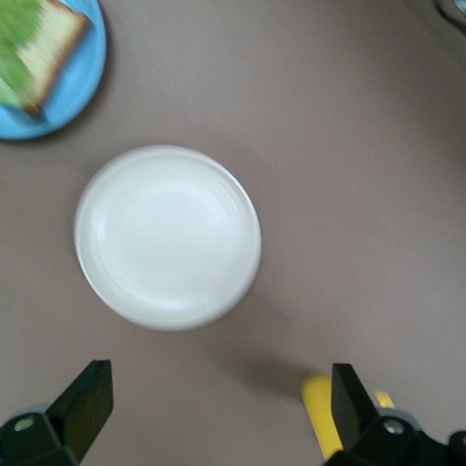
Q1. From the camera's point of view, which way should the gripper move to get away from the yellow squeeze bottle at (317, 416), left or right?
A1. left

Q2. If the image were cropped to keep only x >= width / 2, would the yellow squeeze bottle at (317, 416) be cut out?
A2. no

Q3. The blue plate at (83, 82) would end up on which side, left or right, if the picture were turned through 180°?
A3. right

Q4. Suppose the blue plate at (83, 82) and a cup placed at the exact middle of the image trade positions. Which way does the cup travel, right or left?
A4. left

